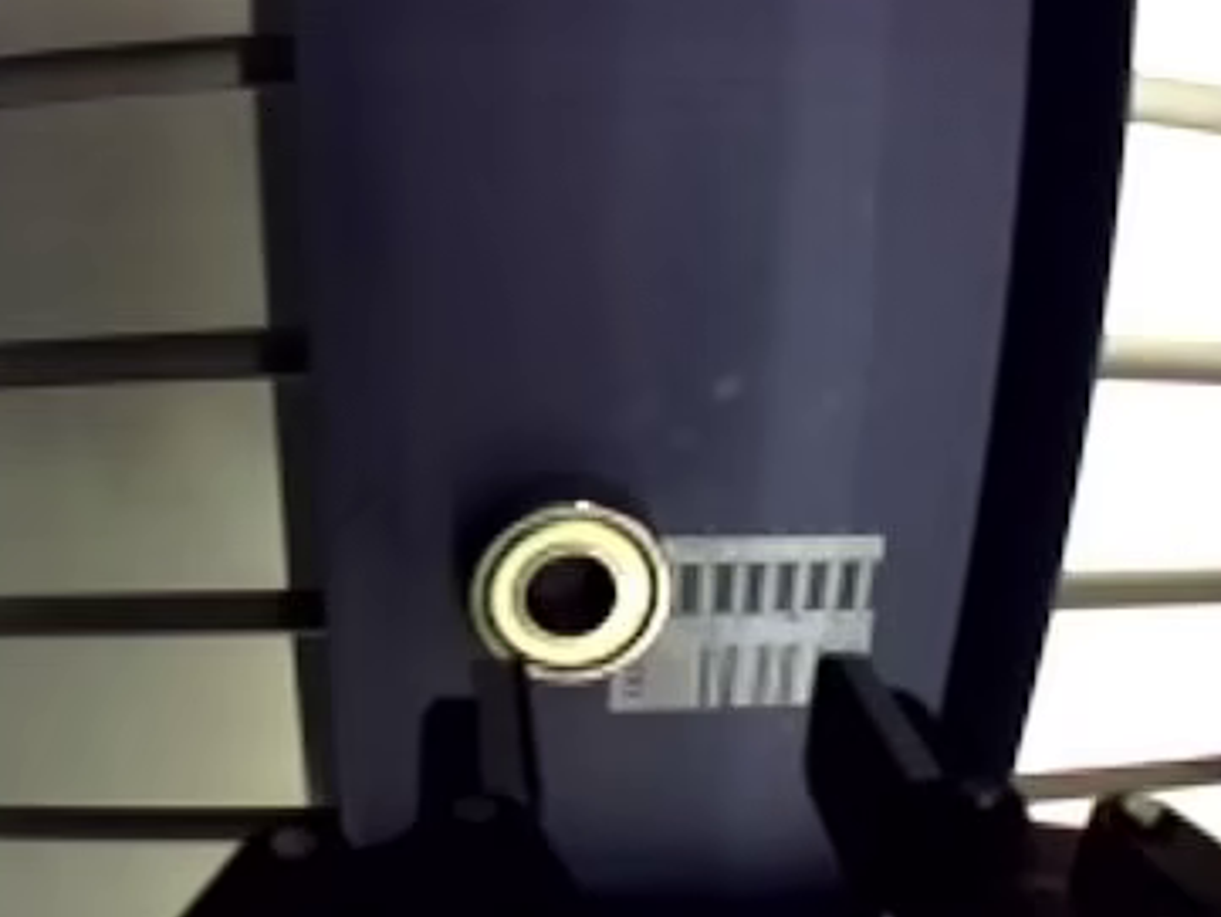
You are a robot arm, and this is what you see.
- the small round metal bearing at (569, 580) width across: 3.4 cm
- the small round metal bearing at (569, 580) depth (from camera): 22.6 cm
